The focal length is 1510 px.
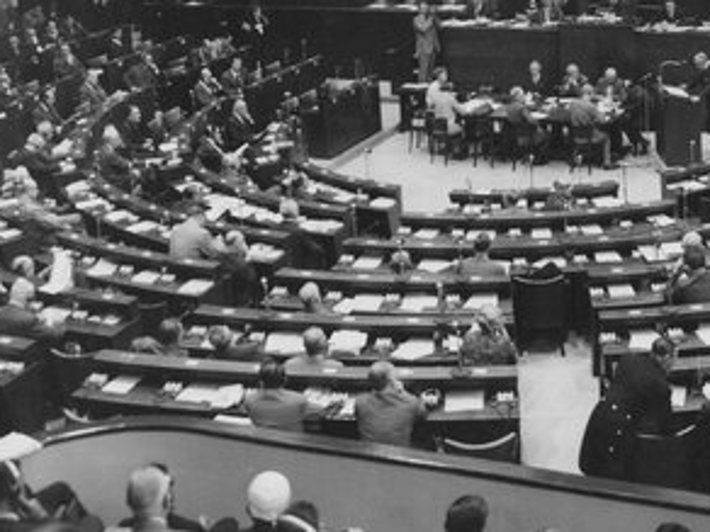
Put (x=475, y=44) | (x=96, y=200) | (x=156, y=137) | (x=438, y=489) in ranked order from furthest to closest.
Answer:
(x=475, y=44) > (x=156, y=137) > (x=96, y=200) > (x=438, y=489)

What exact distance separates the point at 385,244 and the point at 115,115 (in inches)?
304

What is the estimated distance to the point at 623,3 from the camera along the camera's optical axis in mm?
24118

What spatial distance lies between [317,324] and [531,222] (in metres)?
3.67

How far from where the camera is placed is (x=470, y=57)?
24533 mm

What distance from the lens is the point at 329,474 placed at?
7675mm

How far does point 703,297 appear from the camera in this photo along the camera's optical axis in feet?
40.2

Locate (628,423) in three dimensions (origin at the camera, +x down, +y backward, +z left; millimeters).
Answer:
(1032, -9802, -1784)

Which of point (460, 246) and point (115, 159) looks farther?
point (115, 159)

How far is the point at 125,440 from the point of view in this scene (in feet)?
27.2

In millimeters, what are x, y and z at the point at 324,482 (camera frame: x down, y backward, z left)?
(1086, -7706, 147)

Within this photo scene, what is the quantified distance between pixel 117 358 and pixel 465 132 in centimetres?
1093

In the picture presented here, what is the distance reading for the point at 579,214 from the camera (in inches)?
595

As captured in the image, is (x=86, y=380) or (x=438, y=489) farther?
(x=86, y=380)

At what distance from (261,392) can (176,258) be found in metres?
4.33

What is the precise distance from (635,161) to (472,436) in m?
11.5

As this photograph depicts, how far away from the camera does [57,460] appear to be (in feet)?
27.5

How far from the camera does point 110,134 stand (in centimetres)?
1943

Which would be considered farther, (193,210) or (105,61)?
(105,61)

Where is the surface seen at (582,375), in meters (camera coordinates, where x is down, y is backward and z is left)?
(0.95, -13.10, -1.98)

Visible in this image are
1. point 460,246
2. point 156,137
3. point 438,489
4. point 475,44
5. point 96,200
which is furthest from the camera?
point 475,44

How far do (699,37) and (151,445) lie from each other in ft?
52.7

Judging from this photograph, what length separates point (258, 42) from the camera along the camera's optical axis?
27937 millimetres
